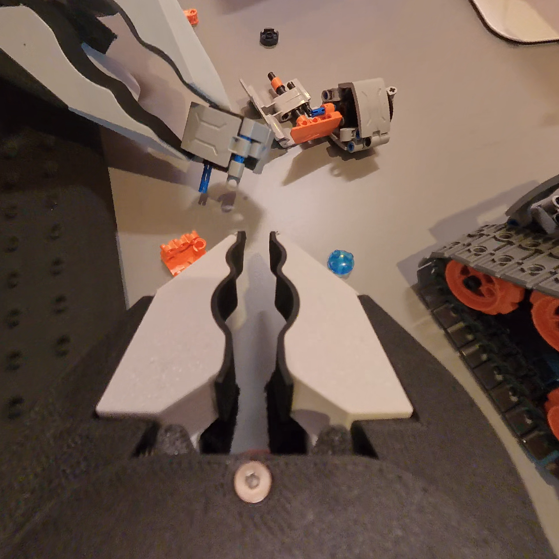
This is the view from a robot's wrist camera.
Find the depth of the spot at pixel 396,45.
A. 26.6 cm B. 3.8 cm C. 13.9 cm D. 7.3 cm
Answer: A. 26.6 cm
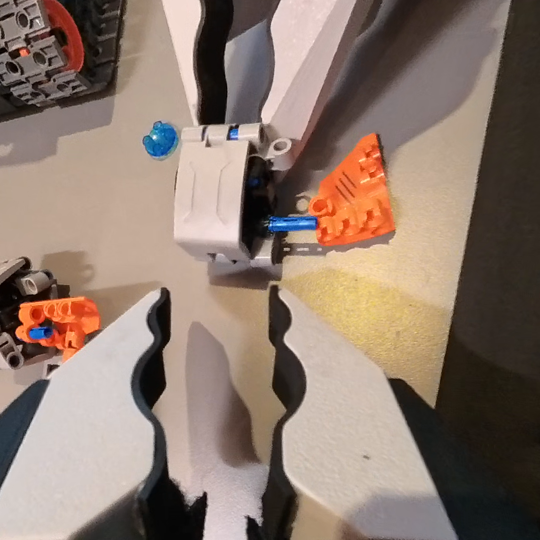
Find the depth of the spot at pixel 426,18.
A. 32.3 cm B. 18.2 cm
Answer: B. 18.2 cm
